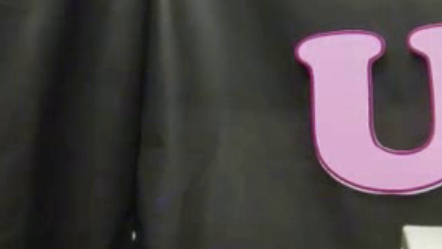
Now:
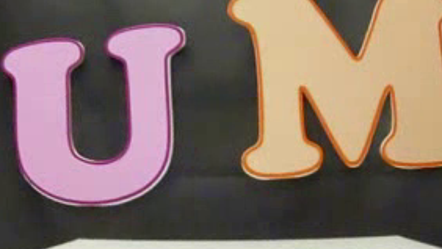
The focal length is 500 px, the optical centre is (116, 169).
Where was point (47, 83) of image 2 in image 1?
[348, 75]
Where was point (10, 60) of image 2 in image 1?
[304, 49]
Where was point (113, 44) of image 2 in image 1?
[415, 40]
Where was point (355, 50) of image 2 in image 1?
out of view
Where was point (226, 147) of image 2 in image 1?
out of view
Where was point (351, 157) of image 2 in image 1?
out of view
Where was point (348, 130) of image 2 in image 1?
out of view
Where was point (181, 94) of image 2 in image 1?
out of view
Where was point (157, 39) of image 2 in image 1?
out of view
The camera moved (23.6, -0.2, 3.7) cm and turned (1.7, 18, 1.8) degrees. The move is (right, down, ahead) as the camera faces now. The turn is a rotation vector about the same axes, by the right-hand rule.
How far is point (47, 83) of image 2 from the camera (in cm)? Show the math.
Match in image 1: (348, 75)
Lens distortion: too large to triangulate
Depth by eye: about 78.2 cm
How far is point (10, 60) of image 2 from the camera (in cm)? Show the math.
Match in image 1: (304, 49)
Lens distortion: too large to triangulate
Depth by eye: about 80.7 cm
